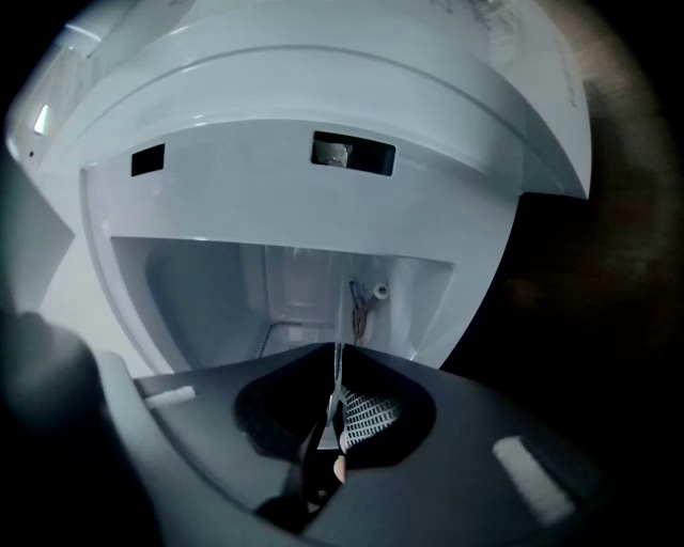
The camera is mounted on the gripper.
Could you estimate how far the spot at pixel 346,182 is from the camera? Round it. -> 5 centimetres
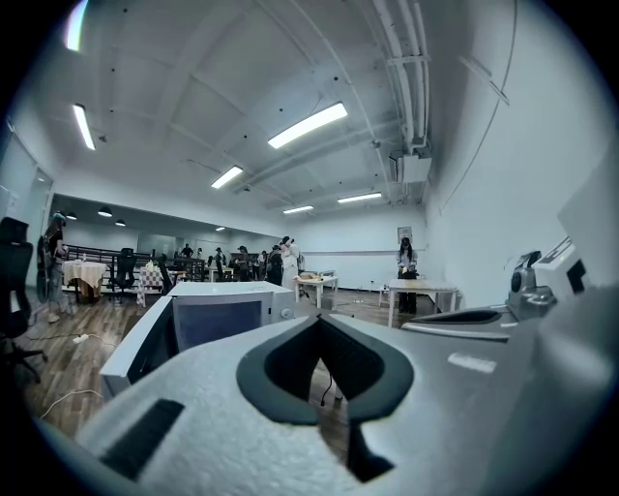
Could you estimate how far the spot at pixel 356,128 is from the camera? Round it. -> 226 centimetres
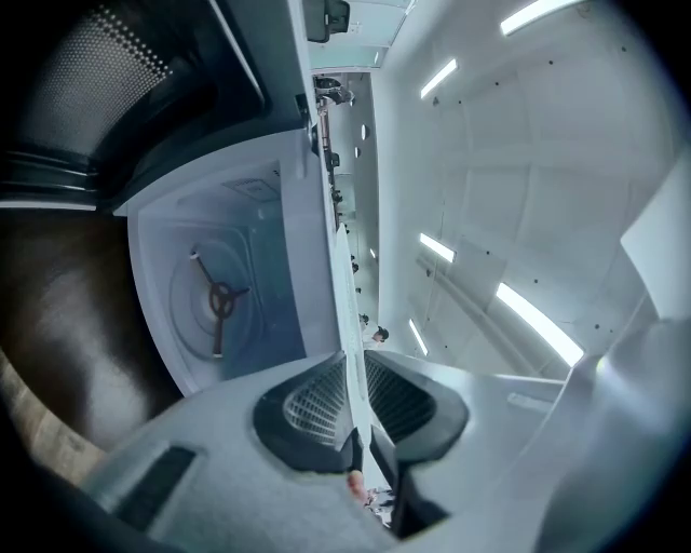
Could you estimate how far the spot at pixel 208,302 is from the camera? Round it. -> 21 centimetres
